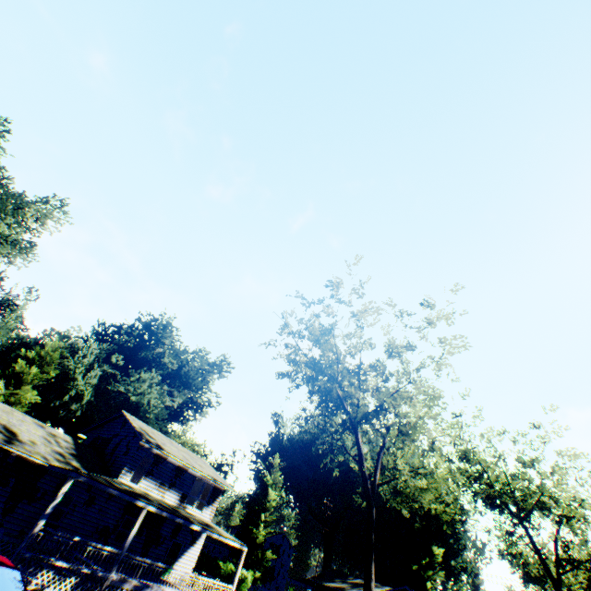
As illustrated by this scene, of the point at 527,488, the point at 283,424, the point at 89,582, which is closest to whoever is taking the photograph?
the point at 89,582

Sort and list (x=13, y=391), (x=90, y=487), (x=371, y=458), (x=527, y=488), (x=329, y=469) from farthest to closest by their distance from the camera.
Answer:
1. (x=371, y=458)
2. (x=329, y=469)
3. (x=527, y=488)
4. (x=13, y=391)
5. (x=90, y=487)

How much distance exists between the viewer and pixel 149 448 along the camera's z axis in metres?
23.9

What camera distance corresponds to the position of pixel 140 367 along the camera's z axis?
1788 inches

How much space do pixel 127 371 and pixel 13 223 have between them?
2323 centimetres

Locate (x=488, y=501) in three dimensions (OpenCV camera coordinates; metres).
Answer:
(23.76, 25.47, 36.47)

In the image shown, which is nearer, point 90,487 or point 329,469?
point 90,487

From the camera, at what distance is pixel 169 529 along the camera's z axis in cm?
2380

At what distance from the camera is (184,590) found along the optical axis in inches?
818

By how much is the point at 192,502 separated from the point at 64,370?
21845 mm

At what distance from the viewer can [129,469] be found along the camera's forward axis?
2245cm

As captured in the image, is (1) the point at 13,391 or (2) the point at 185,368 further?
(2) the point at 185,368

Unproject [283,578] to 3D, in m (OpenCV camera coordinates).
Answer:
(-2.59, 58.85, 61.44)

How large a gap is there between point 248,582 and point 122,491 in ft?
112

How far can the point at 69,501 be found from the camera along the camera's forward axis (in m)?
19.5

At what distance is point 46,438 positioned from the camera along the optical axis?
2086 cm

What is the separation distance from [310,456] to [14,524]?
5490 cm

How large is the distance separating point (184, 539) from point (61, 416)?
22105 mm

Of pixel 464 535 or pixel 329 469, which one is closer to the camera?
pixel 329 469

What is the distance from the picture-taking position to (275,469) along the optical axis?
53719mm

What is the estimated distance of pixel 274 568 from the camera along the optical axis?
6028 centimetres

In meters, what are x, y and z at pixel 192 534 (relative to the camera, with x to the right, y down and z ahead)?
(-8.78, 20.35, 25.19)

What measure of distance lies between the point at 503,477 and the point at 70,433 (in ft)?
191
